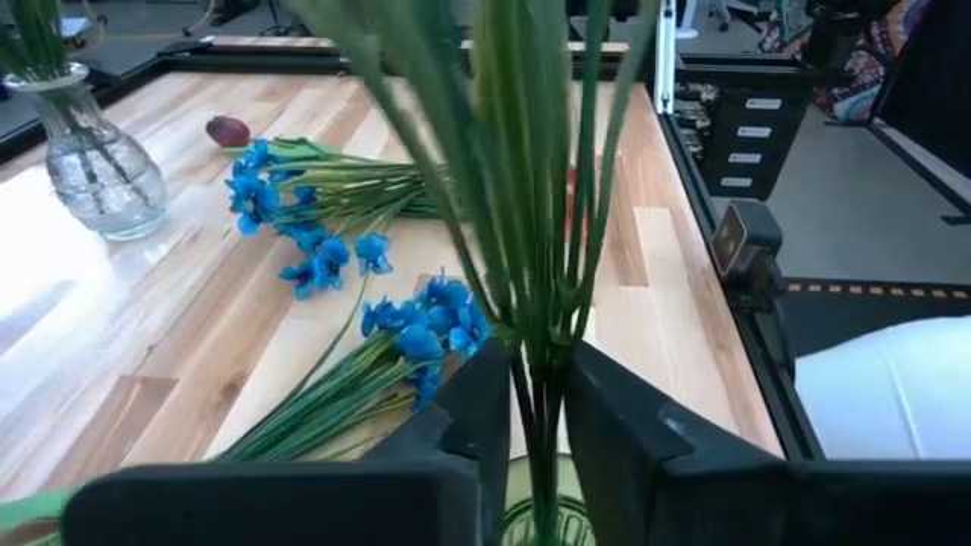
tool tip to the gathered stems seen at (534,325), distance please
0.7 in.
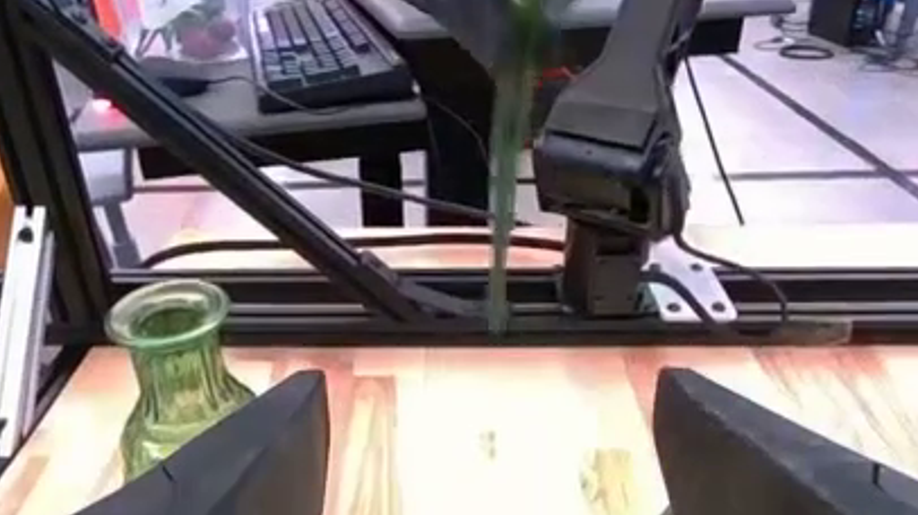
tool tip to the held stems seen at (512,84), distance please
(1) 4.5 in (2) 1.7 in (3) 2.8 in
(3) 2.8 in
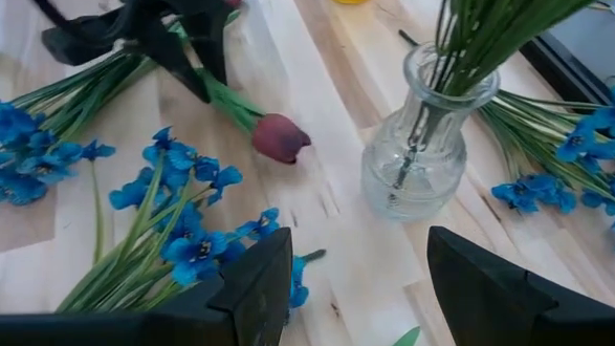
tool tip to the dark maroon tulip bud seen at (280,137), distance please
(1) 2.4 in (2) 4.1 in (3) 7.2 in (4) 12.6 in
(3) 7.2 in
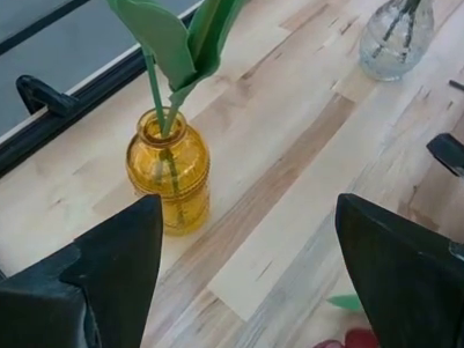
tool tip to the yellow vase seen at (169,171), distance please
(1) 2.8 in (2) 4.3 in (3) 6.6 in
(3) 6.6 in
